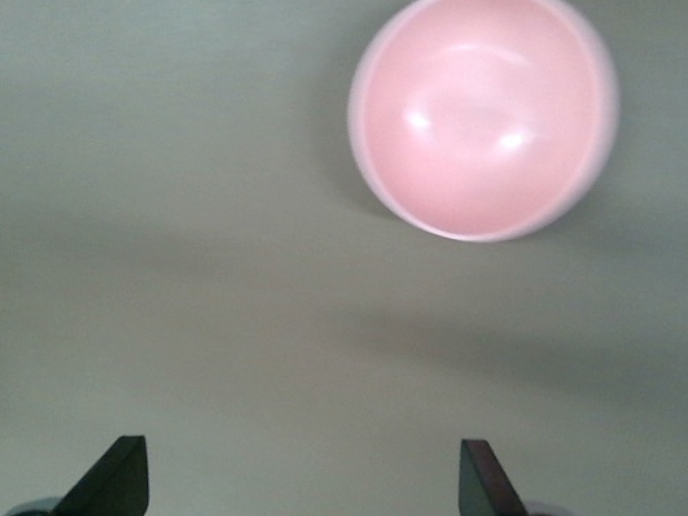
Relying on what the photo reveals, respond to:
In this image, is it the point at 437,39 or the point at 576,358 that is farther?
the point at 576,358

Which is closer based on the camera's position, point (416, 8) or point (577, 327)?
point (416, 8)

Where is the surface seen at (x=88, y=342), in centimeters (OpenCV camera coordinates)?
(-20.3, 6.7, 42.1)

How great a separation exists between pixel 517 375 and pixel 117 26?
365 millimetres

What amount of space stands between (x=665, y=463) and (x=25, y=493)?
1.756ft

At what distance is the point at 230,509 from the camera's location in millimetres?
451

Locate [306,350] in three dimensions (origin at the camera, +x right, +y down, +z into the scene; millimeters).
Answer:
(-28, 69, 398)

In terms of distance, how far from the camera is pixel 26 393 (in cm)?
44.3

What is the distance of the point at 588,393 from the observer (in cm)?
38.0

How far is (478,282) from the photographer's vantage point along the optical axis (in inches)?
14.45

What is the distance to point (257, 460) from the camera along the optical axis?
432mm

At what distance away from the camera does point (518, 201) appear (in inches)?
12.43

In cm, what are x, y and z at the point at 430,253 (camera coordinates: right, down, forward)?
(5.9, -0.3, 36.6)

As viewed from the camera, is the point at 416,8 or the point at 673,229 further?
the point at 673,229

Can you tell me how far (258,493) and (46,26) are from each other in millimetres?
386

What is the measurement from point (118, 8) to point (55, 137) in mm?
102

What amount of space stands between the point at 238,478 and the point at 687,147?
40.8cm

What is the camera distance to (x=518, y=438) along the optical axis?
15.61 inches

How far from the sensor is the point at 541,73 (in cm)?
30.4

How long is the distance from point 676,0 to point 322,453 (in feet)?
1.274

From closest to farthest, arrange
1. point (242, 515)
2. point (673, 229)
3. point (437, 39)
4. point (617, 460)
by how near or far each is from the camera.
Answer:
1. point (437, 39)
2. point (673, 229)
3. point (617, 460)
4. point (242, 515)

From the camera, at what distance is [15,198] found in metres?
0.393

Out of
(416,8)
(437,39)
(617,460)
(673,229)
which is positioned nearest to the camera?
(416,8)
